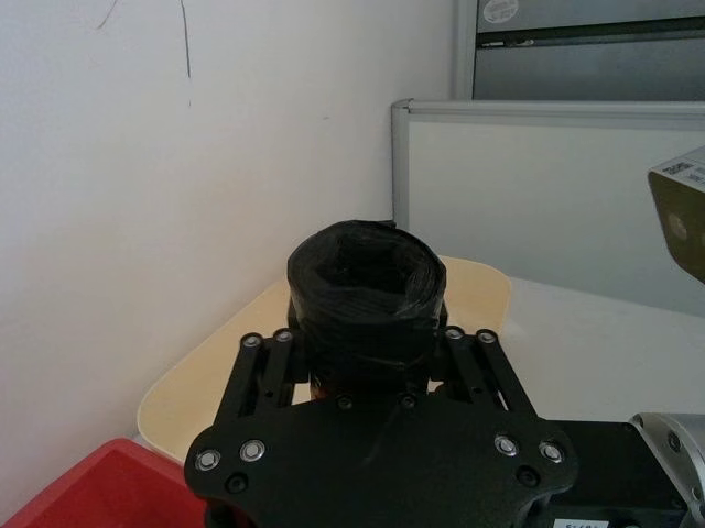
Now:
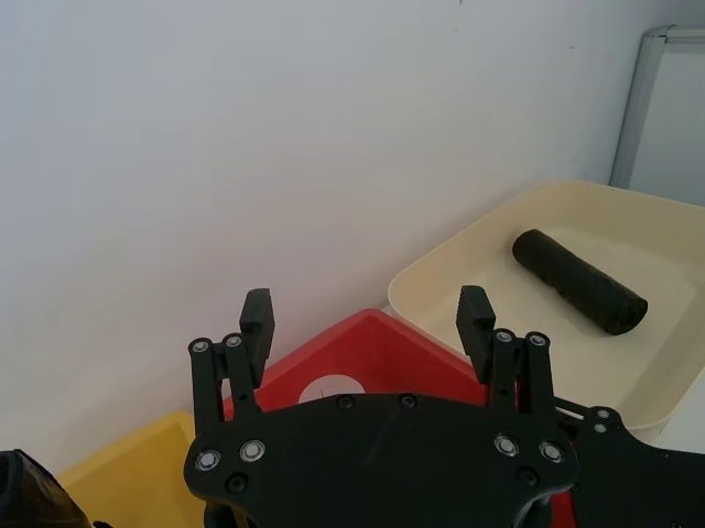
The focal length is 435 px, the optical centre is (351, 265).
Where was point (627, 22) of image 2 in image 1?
[374, 96]
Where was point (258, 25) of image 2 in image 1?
out of view
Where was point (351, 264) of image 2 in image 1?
[99, 378]
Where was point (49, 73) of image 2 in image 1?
out of view
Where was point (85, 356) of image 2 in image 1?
out of view
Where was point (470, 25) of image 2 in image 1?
[204, 97]
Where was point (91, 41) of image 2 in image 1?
out of view
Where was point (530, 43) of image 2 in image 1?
[280, 114]
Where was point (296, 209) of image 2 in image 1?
out of view
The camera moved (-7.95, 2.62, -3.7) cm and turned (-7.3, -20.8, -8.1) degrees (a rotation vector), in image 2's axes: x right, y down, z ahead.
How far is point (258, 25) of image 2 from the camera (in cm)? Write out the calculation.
In image 1: out of view, so can't triangulate
Estimated depth ≈ 30.0 cm
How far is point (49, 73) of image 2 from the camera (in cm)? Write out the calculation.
In image 1: out of view, so can't triangulate
Estimated depth ≈ 24.5 cm
